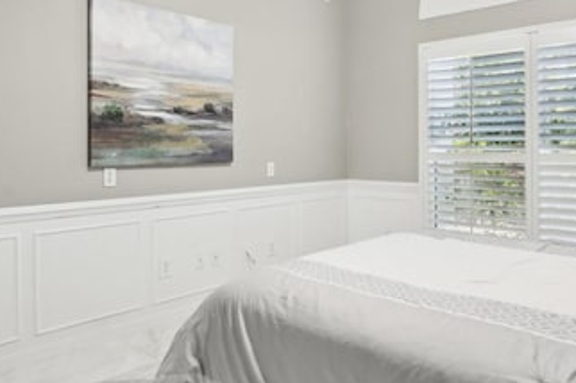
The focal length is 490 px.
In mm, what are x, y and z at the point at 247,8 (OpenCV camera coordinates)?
(-291, -1424, 3727)

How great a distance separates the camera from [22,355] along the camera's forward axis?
2.86 meters

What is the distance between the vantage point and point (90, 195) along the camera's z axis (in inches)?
121

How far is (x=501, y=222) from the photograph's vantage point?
351 cm

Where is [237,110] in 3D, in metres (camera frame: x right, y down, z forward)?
(-0.36, -0.62, 3.70)

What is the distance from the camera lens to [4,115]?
2.72 metres

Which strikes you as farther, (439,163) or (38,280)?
(439,163)

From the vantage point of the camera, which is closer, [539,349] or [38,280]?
[539,349]

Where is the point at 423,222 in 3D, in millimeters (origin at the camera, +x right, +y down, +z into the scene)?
(1135, 249, 3967)

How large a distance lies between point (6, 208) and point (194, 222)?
1.13 meters

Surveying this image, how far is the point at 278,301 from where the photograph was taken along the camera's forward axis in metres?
1.71

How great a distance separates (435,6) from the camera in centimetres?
376

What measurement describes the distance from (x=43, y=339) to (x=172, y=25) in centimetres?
201

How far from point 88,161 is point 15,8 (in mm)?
900

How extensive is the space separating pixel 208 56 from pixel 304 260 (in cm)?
195

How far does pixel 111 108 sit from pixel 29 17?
0.63 metres

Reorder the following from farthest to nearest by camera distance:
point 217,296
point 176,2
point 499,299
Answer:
point 176,2
point 217,296
point 499,299

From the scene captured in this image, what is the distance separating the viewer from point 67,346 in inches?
119

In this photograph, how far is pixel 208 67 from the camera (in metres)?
3.49

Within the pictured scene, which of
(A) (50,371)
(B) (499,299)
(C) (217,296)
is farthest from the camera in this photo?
(A) (50,371)

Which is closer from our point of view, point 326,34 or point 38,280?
point 38,280

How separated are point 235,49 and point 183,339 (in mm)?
2341

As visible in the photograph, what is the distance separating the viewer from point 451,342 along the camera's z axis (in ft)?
4.21
